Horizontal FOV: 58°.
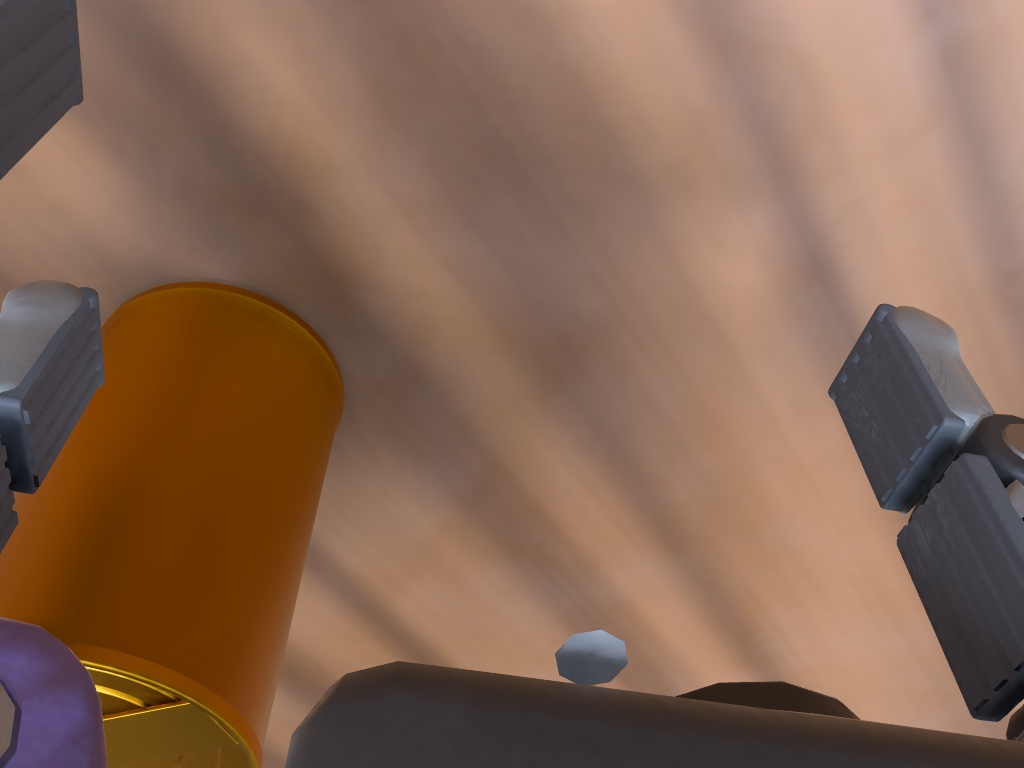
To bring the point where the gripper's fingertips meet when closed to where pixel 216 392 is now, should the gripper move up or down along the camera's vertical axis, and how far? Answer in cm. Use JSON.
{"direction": "down", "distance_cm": 2.0}

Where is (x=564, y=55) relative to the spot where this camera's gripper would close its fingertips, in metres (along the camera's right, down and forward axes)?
(0.013, -0.046, 0.025)

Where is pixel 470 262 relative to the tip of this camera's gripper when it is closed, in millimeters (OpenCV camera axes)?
(-6, -10, 55)

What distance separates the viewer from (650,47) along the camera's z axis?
6.98 inches

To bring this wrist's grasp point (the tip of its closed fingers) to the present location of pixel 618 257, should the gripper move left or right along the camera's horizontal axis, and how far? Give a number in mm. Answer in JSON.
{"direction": "right", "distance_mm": 27}

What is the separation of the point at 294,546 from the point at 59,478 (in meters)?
0.045

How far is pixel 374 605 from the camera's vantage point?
0.950 ft

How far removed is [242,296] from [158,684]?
0.097m

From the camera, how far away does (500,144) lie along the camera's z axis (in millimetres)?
190

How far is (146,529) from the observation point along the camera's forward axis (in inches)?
6.20

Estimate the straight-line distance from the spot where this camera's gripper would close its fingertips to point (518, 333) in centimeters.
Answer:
6.8

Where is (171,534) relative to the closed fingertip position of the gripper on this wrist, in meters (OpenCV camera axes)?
(-0.056, 0.044, 0.006)

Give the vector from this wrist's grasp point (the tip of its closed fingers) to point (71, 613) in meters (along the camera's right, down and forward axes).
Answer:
(-0.065, 0.054, -0.011)

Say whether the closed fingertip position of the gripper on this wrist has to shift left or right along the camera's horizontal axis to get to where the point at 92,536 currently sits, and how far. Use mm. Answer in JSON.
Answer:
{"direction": "left", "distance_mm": 67}

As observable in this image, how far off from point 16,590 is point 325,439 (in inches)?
3.10

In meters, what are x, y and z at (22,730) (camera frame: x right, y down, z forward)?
(-0.023, 0.017, 0.044)

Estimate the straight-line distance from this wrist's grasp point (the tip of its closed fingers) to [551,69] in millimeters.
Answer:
53

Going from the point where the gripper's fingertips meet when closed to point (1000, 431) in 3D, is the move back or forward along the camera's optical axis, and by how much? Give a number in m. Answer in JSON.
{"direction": "back", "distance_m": 0.021}

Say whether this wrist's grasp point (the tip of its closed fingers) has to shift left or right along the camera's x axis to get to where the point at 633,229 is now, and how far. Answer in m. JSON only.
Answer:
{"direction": "right", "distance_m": 0.030}

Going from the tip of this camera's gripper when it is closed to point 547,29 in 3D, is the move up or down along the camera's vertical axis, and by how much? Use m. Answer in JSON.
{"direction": "up", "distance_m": 0.050}
